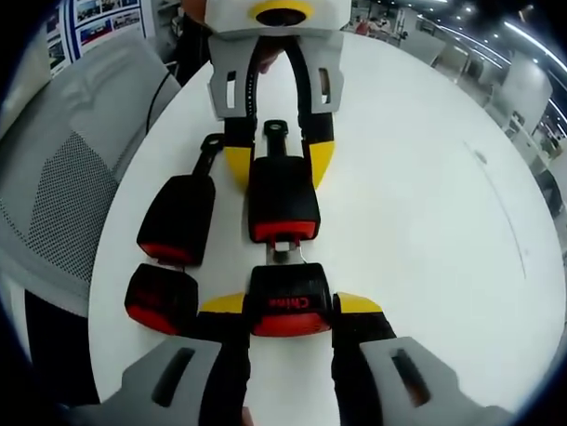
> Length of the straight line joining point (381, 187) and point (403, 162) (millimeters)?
Roughly 62 millimetres
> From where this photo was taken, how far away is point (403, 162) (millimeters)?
Roughly 205 millimetres
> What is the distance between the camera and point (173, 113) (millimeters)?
Roughly 259 millimetres
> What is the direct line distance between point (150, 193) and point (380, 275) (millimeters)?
Roughly 244 millimetres
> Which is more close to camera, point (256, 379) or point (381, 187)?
Point (256, 379)
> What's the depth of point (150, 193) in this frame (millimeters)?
Roughly 181 millimetres
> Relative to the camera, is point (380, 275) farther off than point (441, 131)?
No
